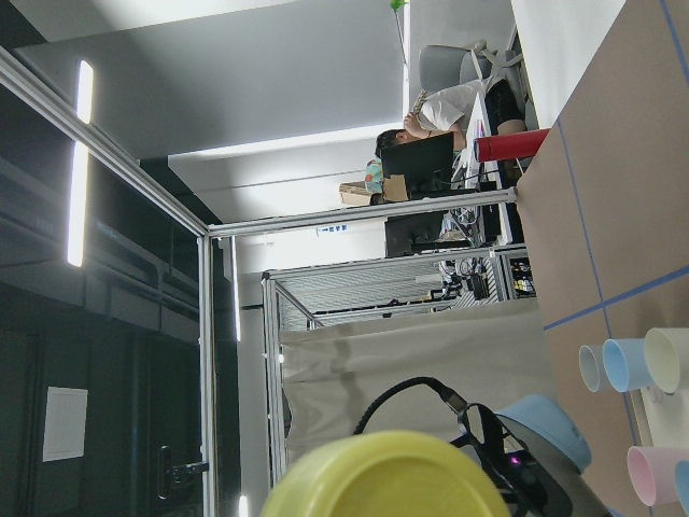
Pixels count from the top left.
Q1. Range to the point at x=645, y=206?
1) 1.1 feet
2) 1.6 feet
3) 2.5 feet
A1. 3

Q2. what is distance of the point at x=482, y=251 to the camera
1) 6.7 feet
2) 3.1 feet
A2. 1

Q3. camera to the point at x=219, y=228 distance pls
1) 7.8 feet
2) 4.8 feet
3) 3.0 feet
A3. 2

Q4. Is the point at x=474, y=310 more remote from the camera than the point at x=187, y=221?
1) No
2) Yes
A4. 2

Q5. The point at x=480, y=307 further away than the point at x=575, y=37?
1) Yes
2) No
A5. 1

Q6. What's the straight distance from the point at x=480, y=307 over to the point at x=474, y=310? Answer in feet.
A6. 0.1 feet.

